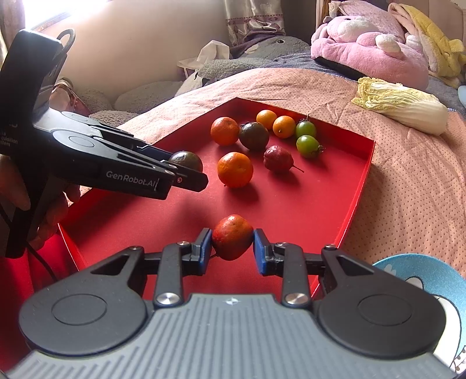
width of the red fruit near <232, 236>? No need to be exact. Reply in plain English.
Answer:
Probably around 3 cm.
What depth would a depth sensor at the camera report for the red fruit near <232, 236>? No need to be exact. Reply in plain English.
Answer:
The camera is 13 cm from the red fruit near <232, 236>.
